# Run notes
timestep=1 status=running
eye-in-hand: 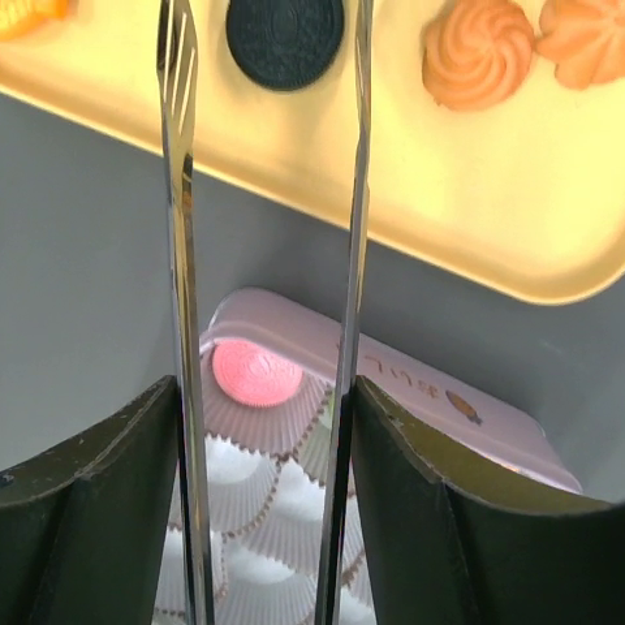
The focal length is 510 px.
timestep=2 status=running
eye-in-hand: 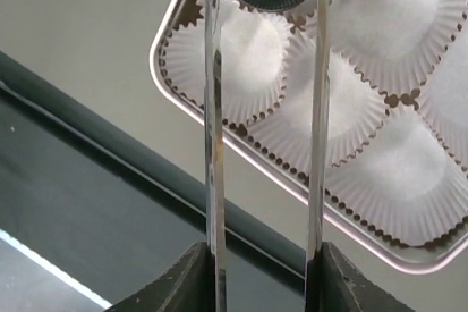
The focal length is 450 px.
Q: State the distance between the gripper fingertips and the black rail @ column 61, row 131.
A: 25.4 cm
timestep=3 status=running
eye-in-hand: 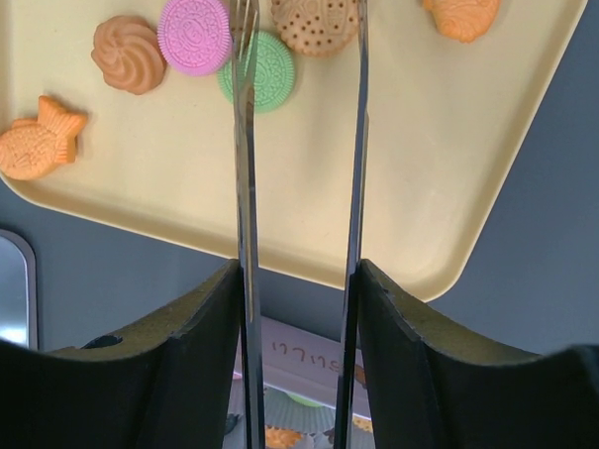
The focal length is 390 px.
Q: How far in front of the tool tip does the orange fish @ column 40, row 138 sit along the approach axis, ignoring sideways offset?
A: 10.3 cm
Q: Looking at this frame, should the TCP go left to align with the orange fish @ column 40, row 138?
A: yes
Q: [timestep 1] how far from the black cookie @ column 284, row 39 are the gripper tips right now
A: 13.4 cm
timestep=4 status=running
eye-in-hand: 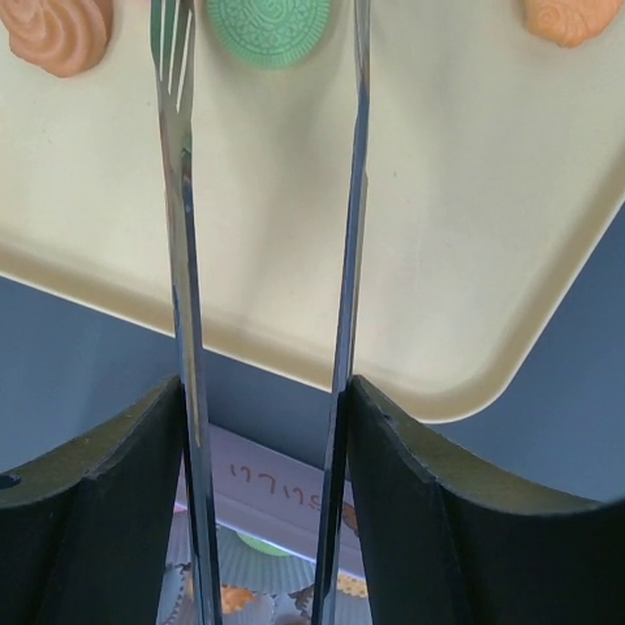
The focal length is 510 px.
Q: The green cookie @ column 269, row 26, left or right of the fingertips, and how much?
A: right 0.1 cm
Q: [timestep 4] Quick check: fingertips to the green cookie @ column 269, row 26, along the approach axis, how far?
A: 11.6 cm
